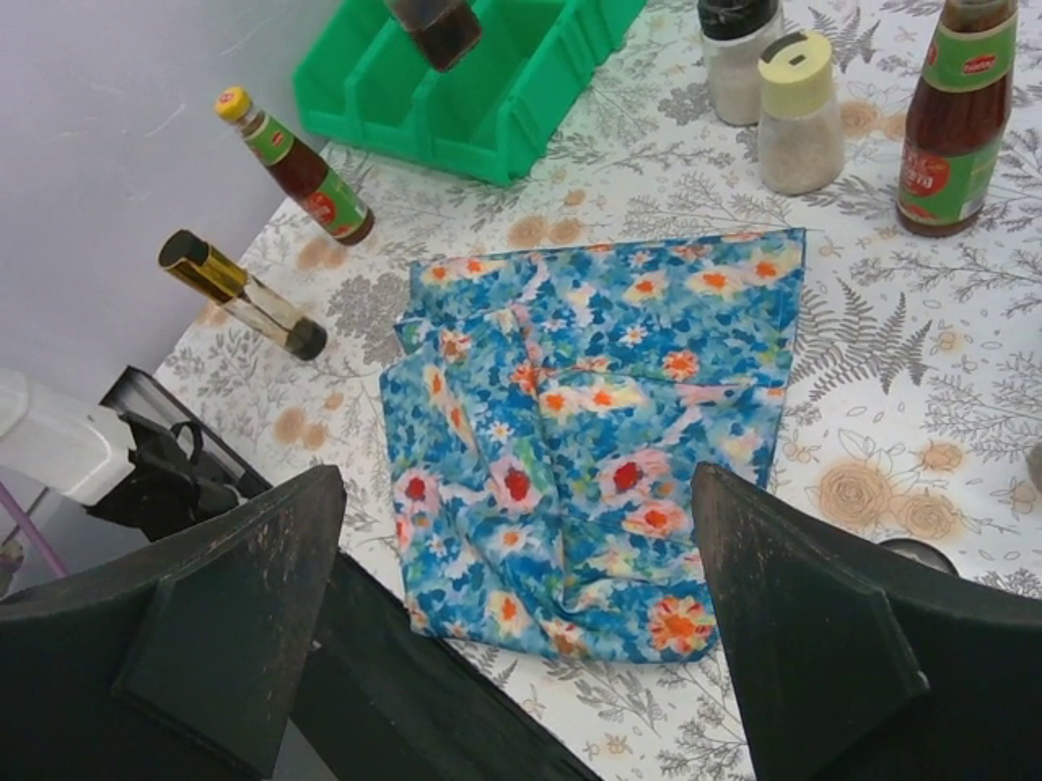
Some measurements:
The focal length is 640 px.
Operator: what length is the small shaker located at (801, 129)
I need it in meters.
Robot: 0.114 m, roughly.
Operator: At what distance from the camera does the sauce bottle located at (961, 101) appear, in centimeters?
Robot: I'd estimate 35.2 cm.
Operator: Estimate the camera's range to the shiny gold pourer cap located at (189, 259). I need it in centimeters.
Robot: 52.9 cm, roughly.
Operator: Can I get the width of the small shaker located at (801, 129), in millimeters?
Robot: Looks like 54 mm.
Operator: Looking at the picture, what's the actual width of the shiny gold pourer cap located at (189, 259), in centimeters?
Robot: I'd put it at 3.6 cm.
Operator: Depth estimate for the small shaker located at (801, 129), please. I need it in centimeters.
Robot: The camera is 45.6 cm from the small shaker located at (801, 129).
